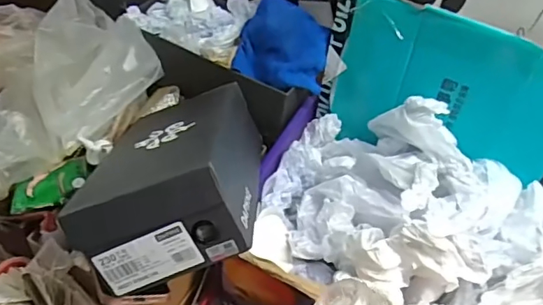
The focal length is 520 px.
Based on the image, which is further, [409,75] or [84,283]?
[409,75]

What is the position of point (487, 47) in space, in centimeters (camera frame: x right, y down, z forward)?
(25.5, -12.4, 61.3)

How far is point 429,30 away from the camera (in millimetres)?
638

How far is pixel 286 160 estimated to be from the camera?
2.335ft

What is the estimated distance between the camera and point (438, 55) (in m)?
0.652

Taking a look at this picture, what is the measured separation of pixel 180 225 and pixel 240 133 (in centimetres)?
17.8

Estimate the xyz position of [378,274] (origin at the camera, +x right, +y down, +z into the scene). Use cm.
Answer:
(11.8, 13.5, 57.3)

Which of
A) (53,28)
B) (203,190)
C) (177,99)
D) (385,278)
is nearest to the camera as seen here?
(203,190)

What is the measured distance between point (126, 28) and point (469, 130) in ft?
1.658

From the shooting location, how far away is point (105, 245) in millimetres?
498

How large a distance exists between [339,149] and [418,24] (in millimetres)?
220

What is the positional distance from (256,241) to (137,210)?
0.210m

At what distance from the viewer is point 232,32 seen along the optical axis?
0.792 meters

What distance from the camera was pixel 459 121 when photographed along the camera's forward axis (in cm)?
68.8

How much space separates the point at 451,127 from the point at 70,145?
498 mm

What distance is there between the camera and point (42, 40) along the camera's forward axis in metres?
0.630

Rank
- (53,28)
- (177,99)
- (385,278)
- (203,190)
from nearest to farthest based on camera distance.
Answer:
(203,190) → (385,278) → (53,28) → (177,99)

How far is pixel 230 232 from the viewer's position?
500 mm

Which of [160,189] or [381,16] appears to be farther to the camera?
[381,16]

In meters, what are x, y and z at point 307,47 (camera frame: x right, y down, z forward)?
(0.051, -0.149, 0.738)

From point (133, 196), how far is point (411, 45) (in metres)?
0.398

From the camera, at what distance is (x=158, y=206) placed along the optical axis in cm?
48.7

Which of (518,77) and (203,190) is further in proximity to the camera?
(518,77)
